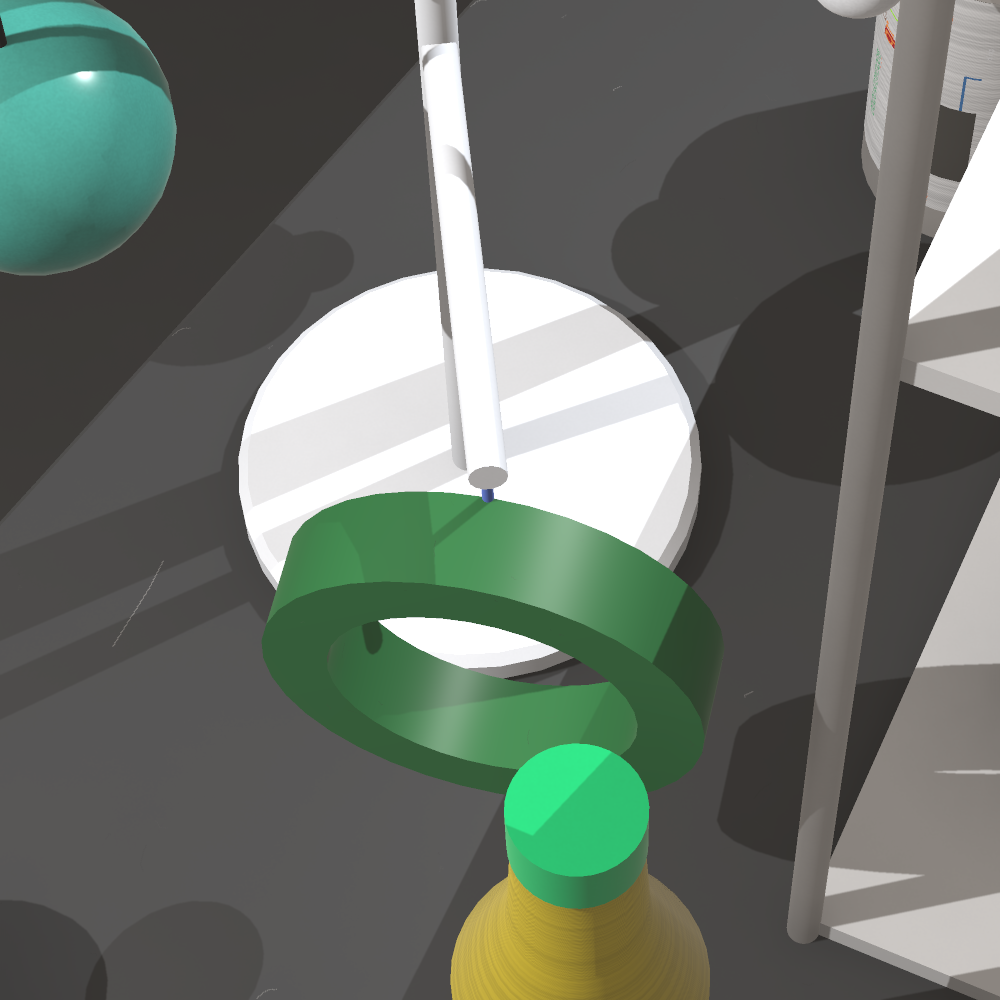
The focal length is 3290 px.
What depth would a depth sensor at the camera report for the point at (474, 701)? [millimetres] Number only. 824
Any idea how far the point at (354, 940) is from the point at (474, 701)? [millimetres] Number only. 119
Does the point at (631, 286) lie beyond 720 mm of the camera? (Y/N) Y
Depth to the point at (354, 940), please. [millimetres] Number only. 912
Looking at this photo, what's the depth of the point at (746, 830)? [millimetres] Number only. 925
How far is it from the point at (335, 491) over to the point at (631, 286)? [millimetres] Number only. 120
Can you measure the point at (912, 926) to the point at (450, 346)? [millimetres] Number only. 204
